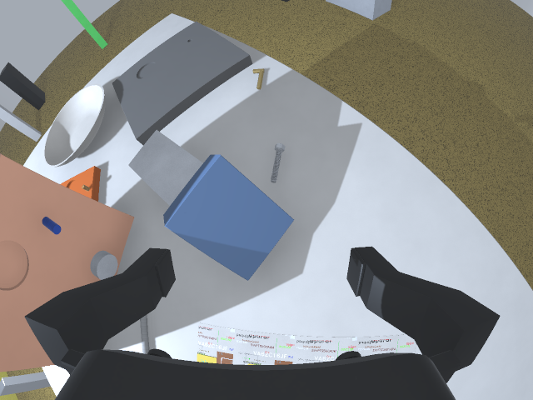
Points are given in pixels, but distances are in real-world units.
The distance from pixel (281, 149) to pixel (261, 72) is 12.2cm.
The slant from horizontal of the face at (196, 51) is 0°.
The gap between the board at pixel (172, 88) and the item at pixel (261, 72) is 1.5cm.
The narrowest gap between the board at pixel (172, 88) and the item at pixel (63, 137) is 1.9cm.
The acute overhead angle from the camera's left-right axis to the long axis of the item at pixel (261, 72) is 84°.
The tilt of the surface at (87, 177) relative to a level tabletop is 0°.
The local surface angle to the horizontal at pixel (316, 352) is 0°.
